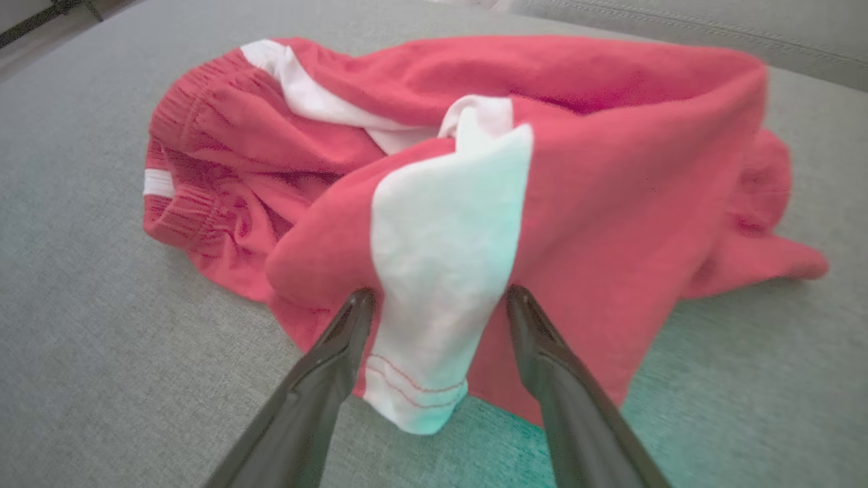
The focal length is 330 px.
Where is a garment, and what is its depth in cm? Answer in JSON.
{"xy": [576, 169], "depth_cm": 8.9}
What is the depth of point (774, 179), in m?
0.124
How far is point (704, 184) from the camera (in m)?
0.101
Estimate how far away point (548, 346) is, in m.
0.081
